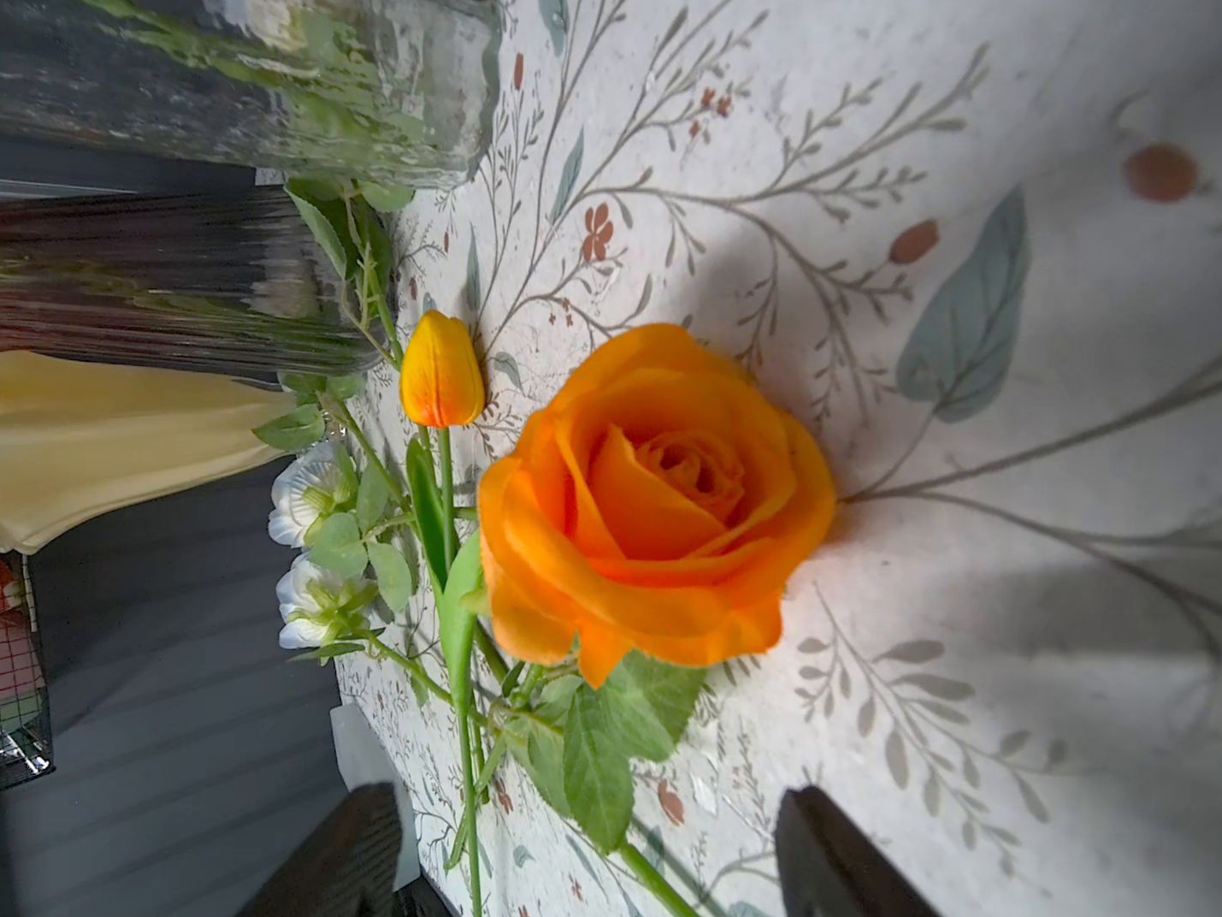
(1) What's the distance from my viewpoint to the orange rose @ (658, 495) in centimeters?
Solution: 10.4 centimeters
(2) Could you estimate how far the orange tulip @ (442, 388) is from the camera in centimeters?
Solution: 23.4 centimeters
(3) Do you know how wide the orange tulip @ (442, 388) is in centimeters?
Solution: 3.2 centimeters
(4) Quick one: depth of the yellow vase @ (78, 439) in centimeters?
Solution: 38.8 centimeters
